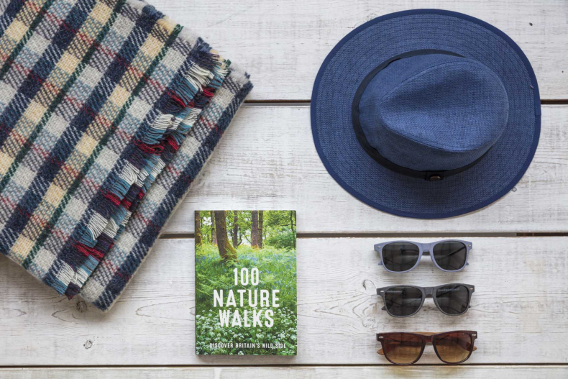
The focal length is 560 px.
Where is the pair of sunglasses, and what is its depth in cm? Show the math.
Location: (418, 295)
Edge pixels: (382, 300), (471, 297)
Size in the image = √((471 − 382)² + (300 − 297)²) = 89 px
Physical size ≈ 12.7 cm
Distance from the camera = focal length × physical size / size in the image = 560 × 12.7 / 89 = 79.9 cm
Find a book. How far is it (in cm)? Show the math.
Location: (246, 282)
Edge pixels: (245, 211), (246, 354)
Size in the image = √((246 − 245)² + (354 − 211)²) = 143 px
Physical size ≈ 20.7 cm
Distance from the camera = focal length × physical size / size in the image = 560 × 20.7 / 143 = 81.1 cm
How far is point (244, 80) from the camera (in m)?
0.79
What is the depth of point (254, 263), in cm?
80.4
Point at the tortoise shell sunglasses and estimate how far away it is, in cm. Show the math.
Location: (418, 341)
Edge pixels: (377, 352), (475, 347)
Size in the image = √((475 − 377)² + (352 − 347)²) = 98 px
Physical size ≈ 14.2 cm
Distance from the camera = focal length × physical size / size in the image = 560 × 14.2 / 98 = 81.1 cm
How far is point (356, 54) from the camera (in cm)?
80.6
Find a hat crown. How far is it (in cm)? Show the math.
Location: (433, 111)
Edge pixels: (360, 116), (507, 106)
Size in the image = √((507 − 360)² + (116 − 106)²) = 147 px
Physical size ≈ 19.1 cm
Distance from the camera = focal length × physical size / size in the image = 560 × 19.1 / 147 = 72.8 cm
